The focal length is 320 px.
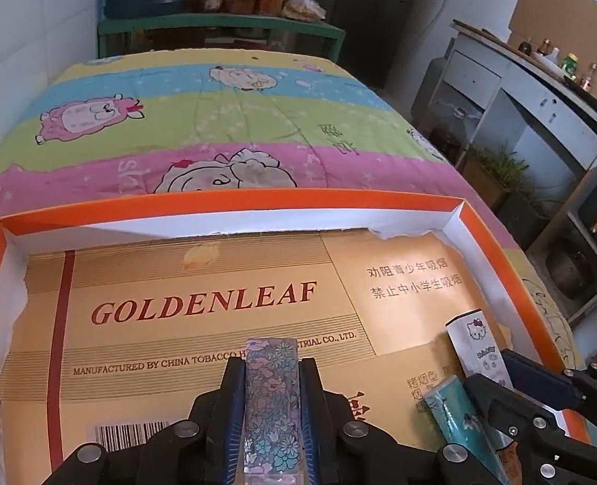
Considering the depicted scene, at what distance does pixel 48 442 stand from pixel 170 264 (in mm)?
107

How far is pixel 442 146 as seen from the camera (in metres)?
1.457

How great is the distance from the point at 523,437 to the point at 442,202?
161mm

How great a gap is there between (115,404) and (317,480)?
0.287 ft

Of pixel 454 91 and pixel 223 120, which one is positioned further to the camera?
pixel 454 91

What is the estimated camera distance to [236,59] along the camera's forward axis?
456mm

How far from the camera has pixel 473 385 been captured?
0.130 m

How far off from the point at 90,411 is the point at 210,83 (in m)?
0.369

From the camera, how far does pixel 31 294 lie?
0.405ft

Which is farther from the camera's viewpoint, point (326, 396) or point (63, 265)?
point (63, 265)

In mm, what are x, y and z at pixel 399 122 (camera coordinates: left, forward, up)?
(-134, 395, 161)

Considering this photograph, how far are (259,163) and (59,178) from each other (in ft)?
0.509

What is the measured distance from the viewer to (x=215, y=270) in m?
0.162

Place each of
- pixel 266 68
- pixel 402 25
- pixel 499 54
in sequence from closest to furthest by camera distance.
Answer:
pixel 266 68, pixel 499 54, pixel 402 25

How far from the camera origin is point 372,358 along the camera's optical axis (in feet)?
0.477

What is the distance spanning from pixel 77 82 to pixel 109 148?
234 mm

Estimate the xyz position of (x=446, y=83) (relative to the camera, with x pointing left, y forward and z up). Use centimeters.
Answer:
(-71.6, 130.8, 78.5)

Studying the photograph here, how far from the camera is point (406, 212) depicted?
0.209m

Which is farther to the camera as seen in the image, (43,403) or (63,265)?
(63,265)

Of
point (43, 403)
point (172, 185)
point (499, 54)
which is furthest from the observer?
point (499, 54)

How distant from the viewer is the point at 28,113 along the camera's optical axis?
0.857 feet

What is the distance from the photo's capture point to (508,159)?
1.211 meters

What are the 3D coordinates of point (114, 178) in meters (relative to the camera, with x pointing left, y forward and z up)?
(0.128, 0.199, 0.049)
